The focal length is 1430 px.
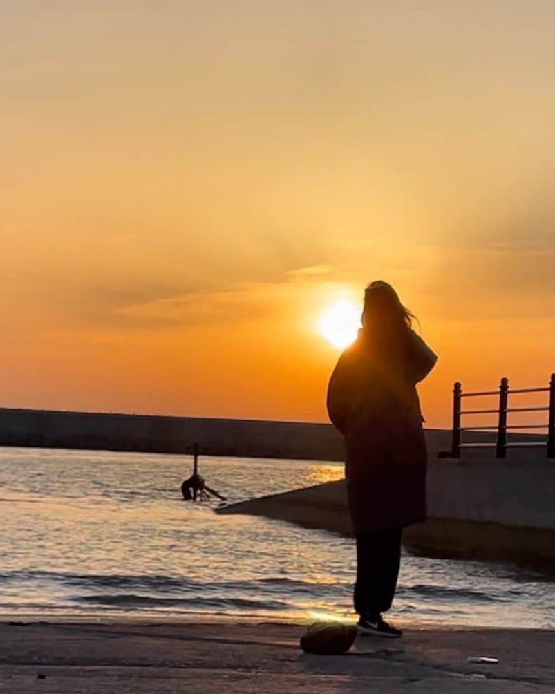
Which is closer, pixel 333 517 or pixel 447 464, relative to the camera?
pixel 447 464

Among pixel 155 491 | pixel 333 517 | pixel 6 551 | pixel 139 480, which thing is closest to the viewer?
pixel 6 551

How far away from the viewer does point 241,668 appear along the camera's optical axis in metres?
6.46

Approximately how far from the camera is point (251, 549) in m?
20.9

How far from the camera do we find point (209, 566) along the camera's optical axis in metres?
17.4

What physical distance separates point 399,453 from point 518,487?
11.3 metres

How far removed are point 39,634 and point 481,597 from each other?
23.8 ft

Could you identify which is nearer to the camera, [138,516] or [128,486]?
[138,516]

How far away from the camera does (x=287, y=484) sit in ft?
205

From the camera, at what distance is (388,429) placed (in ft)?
27.1

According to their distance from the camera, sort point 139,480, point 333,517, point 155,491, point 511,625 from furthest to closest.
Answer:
point 139,480
point 155,491
point 333,517
point 511,625

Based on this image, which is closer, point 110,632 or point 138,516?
point 110,632

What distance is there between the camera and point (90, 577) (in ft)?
49.9

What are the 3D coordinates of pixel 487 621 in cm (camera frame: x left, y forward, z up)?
(-170, 1161, -221)

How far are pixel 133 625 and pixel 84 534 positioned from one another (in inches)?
588

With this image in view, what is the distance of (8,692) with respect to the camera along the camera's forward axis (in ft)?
17.8

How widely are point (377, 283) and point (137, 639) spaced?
2.44 metres

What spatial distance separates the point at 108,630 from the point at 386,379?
7.03 feet

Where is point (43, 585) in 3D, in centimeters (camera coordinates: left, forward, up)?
(234, 1429, -238)

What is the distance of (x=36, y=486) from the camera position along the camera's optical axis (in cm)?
4650

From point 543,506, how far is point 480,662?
37.6ft

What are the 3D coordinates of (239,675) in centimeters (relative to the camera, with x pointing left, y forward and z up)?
(16, 619, -142)

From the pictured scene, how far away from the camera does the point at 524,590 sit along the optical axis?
14.9 meters
